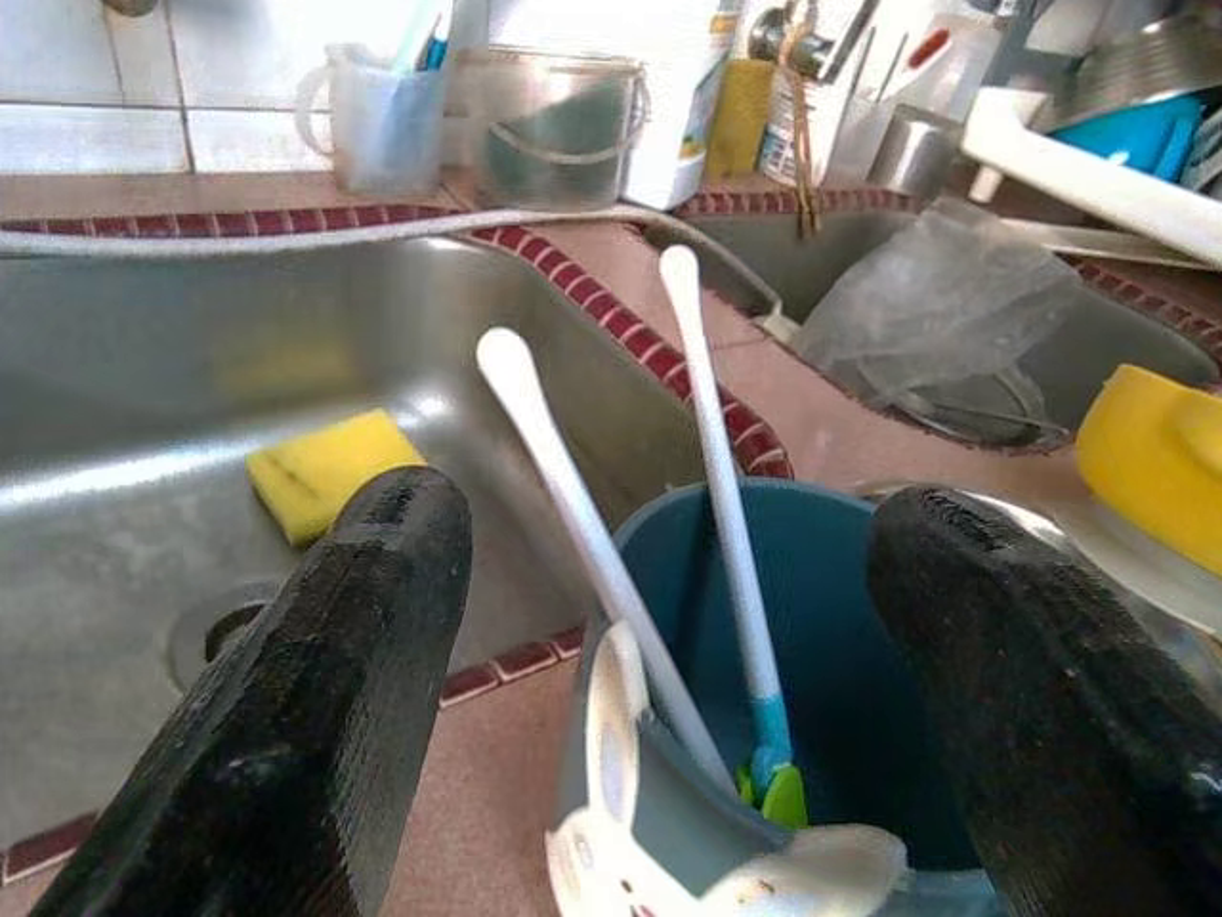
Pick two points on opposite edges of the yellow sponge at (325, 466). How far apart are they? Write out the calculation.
True size ≈ 10.0 cm
Opposite edges: (266, 508), (396, 419)
Size in pixels = √((396 − 266)² + (508 − 419)²) = 158 px
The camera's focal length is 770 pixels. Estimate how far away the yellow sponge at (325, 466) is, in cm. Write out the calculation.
Distance from the camera = focal length × true size / size in pixels = 770 × 10.0 / 158 = 48.7 cm
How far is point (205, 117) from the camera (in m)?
0.459
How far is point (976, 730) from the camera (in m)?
0.076
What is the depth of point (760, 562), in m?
0.174
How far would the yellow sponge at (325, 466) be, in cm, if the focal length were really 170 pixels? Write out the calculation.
Distance from the camera = focal length × true size / size in pixels = 170 × 10.0 / 158 = 10.8 cm
